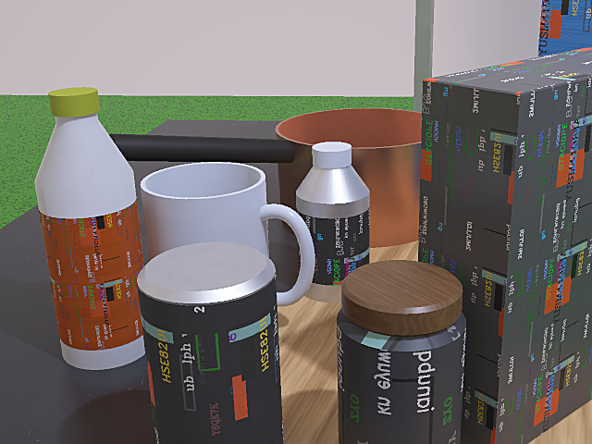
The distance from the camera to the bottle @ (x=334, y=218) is 559 millimeters.
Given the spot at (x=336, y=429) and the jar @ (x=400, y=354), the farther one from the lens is the spot at (x=336, y=429).
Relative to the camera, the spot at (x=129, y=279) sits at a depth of 493 millimeters.
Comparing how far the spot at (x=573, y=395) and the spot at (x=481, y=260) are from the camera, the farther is the spot at (x=573, y=395).
